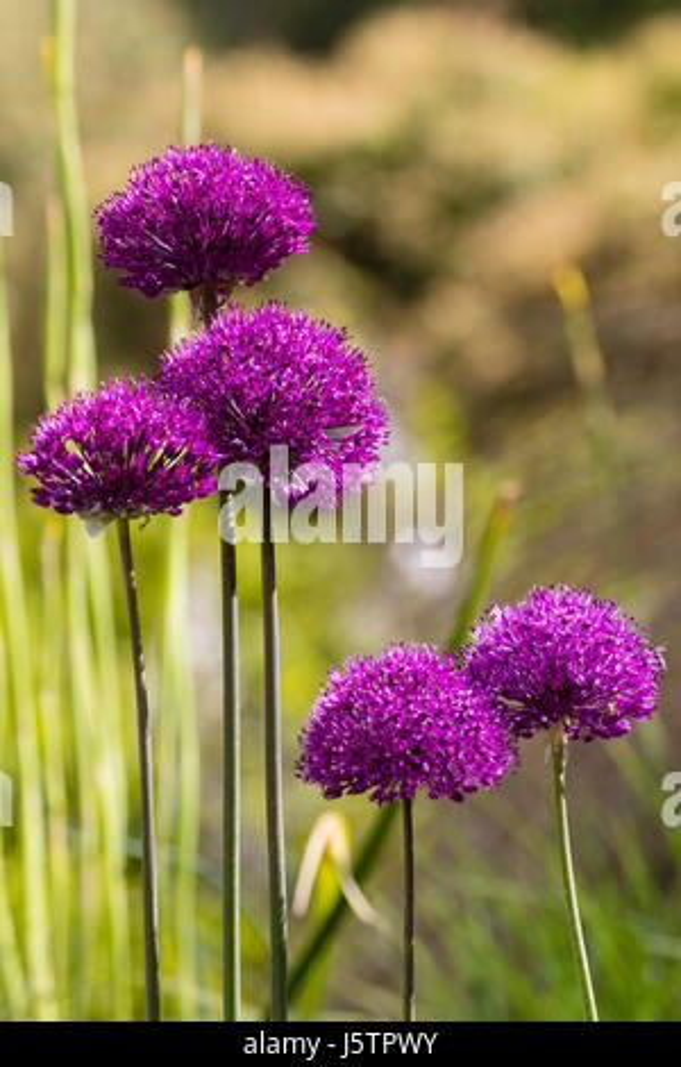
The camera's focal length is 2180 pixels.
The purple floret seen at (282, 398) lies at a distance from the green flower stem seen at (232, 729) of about 5 in.
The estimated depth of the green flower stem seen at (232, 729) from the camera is 33 in.
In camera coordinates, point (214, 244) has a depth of 33 in.
